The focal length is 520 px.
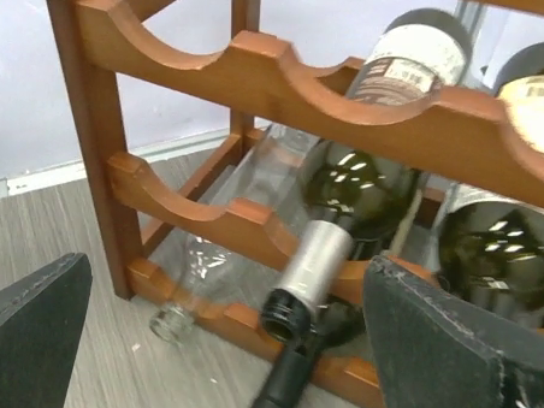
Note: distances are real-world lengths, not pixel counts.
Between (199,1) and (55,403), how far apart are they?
531 mm

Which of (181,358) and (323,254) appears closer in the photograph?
(323,254)

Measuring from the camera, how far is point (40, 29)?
51.8cm

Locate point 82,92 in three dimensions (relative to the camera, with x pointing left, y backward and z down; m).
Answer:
(0.112, -0.298, -0.066)

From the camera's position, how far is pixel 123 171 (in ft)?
1.11

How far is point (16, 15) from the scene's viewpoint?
0.50m

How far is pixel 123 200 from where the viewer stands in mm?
362

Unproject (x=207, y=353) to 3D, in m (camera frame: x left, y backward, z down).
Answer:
(0.052, -0.413, 0.119)

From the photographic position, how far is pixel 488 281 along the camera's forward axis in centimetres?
28.4

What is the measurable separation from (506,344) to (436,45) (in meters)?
0.33

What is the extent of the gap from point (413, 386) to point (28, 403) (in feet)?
0.26

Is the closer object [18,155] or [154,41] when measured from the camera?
[154,41]

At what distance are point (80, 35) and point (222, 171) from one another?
26.4cm

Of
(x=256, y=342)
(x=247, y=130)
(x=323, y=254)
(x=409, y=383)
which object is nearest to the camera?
(x=409, y=383)

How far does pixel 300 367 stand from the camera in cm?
36.2

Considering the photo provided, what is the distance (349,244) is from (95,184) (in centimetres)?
17.6

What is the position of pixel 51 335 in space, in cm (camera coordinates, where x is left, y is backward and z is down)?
(5.1, -11.7, 3.0)

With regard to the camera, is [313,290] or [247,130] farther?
[247,130]

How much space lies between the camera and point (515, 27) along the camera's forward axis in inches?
27.38

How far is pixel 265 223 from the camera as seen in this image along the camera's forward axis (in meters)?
0.31

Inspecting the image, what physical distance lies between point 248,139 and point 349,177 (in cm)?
25.0

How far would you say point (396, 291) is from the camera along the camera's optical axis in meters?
0.12

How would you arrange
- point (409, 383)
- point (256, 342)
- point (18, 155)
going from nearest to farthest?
point (409, 383), point (256, 342), point (18, 155)
